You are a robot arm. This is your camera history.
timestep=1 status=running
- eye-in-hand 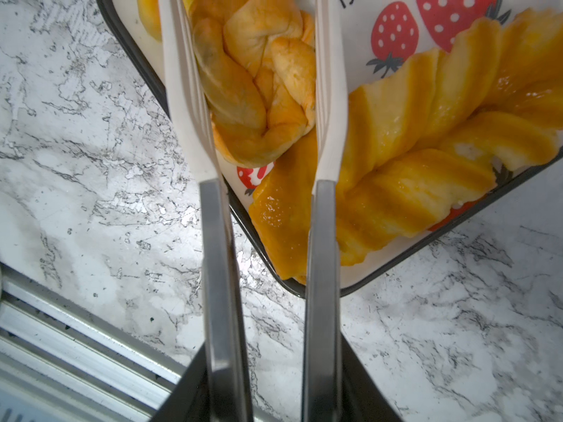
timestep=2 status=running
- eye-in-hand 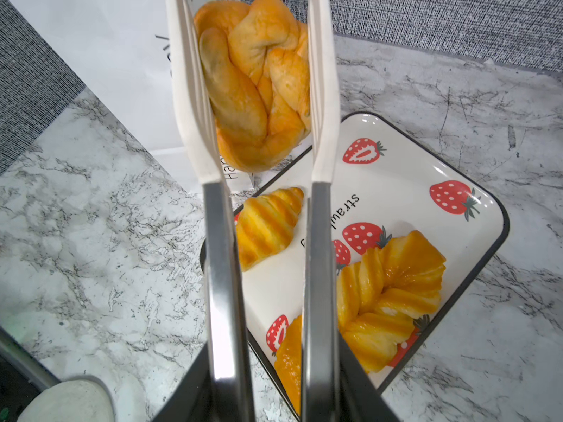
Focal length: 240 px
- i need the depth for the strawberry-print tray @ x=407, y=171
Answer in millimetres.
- 359 millimetres
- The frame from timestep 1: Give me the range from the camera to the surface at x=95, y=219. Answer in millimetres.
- 176 millimetres
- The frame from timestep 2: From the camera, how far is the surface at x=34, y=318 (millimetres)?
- 338 millimetres
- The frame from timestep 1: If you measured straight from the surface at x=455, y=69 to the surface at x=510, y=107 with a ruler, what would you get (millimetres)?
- 44 millimetres
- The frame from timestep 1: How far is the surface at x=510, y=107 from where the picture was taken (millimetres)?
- 138 millimetres
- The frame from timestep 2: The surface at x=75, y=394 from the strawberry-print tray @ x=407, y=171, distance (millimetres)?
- 515 millimetres
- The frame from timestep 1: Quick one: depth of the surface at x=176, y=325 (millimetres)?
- 193 millimetres
